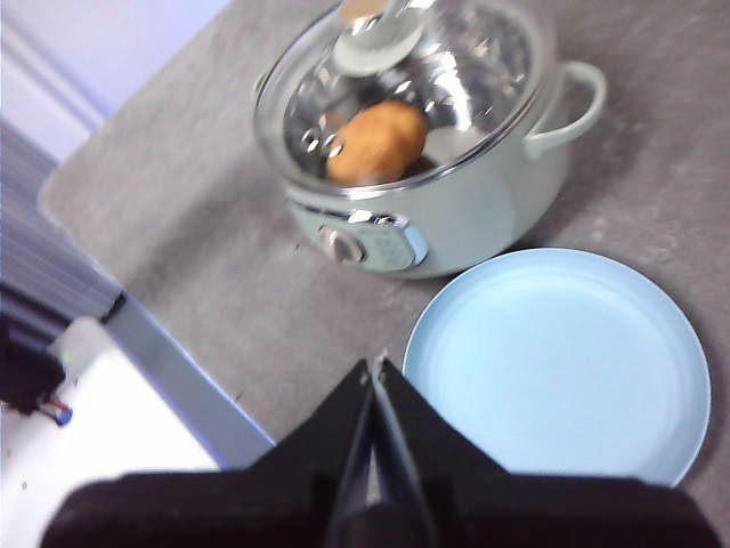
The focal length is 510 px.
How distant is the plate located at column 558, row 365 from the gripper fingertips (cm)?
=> 28.2 centimeters
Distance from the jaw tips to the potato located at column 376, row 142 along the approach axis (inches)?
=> 12.3 inches
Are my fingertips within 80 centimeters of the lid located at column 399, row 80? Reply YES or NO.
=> YES
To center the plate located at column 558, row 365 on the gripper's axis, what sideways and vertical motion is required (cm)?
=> right by 13.5 centimeters and down by 12.8 centimeters
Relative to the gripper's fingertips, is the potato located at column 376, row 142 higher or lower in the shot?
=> higher
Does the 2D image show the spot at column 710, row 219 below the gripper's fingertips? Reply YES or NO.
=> NO
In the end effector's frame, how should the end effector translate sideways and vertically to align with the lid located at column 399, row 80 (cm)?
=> right by 2.5 centimeters and up by 6.5 centimeters
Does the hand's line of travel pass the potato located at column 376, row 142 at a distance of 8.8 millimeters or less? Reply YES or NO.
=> NO
